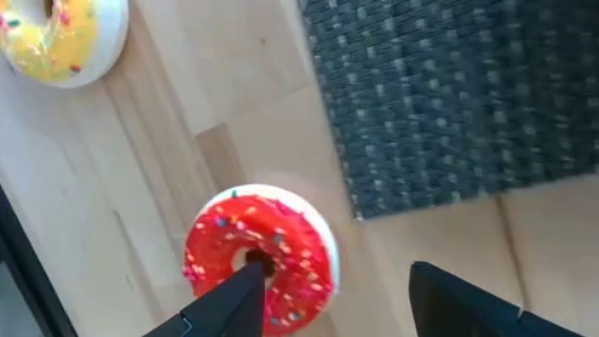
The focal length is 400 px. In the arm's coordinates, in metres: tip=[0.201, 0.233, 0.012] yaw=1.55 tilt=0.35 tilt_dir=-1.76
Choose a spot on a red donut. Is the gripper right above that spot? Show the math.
Red donut: at (299, 269)
Spot straight below the gripper: (367, 250)
Error right in the picture ≈ -0.018 m
Error up in the picture ≈ -0.002 m
Picture right, in the arm's axes = (cos(yaw), sin(yaw)) = (cos(1.55), sin(1.55)) = (0.021, 1.000)
Picture up, in the arm's axes = (-sin(yaw), cos(yaw)) = (-1.000, 0.021)
Move = error right · picture right + error up · picture up = -0.018 · (0.021, 1.000) + (-0.002) · (-1.000, 0.021) = (0.002, -0.018) m
Target = tip + move = (0.201, 0.233) + (0.002, -0.018) = (0.203, 0.215) m
Distance to move = √(0.002² + (-0.018)²) = 0.018 m
Lined up (within 0.02 m)? 0.018 < 0.02, so yes
